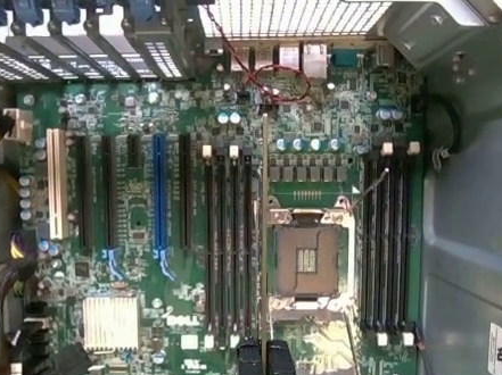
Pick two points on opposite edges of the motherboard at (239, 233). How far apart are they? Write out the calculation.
Actual span ≈ 30.7 cm
Edges: (37, 252), (421, 217)
Apparent span = √((421 - 37)² + (252 - 217)²) = 386 px
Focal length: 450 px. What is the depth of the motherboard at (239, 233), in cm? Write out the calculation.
Depth = focal length · actual span / apparent span = 450 · 30.7 / 386 = 35.8 cm
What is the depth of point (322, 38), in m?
0.31
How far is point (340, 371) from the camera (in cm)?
36.3
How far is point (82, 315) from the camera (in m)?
0.37
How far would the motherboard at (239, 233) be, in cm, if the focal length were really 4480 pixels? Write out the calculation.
Depth = focal length · actual span / apparent span = 4480 · 30.7 / 386 = 356.3 cm
